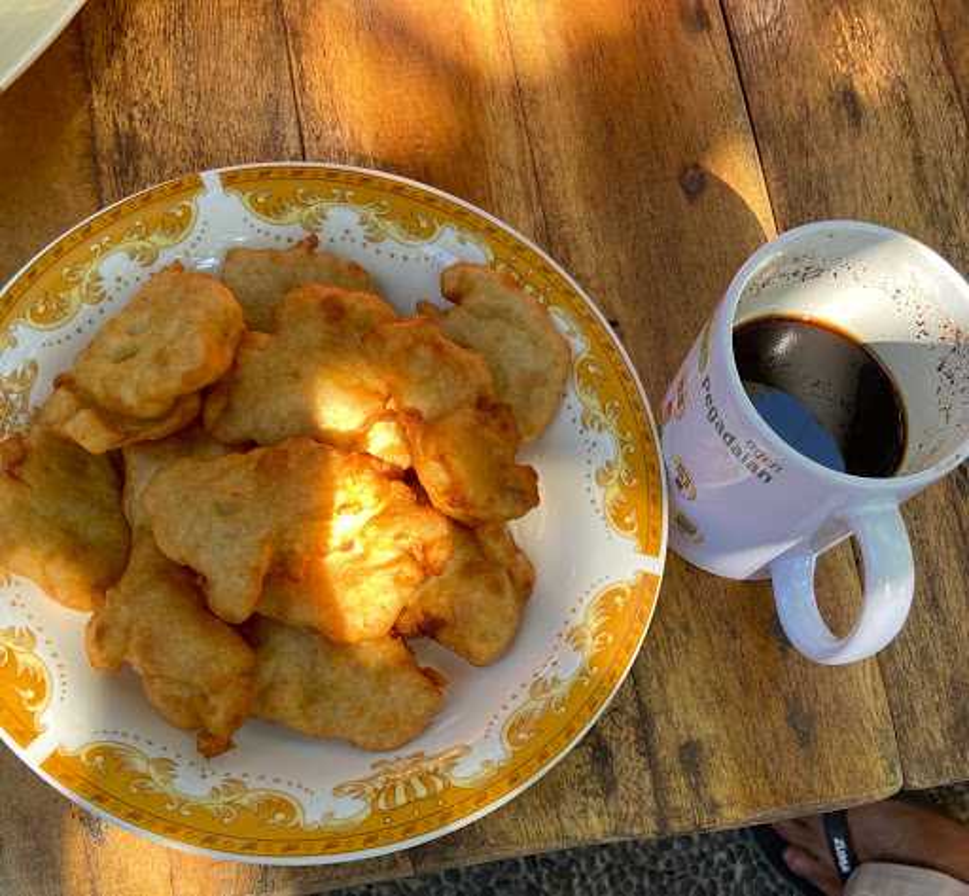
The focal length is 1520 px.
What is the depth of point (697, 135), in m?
0.609
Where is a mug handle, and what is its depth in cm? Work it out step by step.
Pixel: (877, 593)
Edge pixels: (797, 648), (905, 531)
Apparent size = √((905 - 797)² + (648 - 531)²) = 159 px
True size ≈ 4.7 cm
Depth = focal length × true size / apparent size = 1520 × 4.7 / 159 = 44.9 cm
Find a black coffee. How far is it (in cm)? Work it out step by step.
Pixel: (822, 394)
Edge pixels: (740, 324), (899, 461)
Apparent size = √((899 - 740)² + (461 - 324)²) = 210 px
True size ≈ 7.1 cm
Depth = focal length × true size / apparent size = 1520 × 7.1 / 210 = 51.4 cm
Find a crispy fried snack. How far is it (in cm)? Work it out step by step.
Pixel: (292, 525)
Edge pixels: (148, 510), (436, 540)
Apparent size = √((436 - 148)² + (540 - 510)²) = 290 px
True size ≈ 9.4 cm
Depth = focal length × true size / apparent size = 1520 × 9.4 / 290 = 49.3 cm
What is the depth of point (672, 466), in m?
0.527
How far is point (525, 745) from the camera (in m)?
0.502
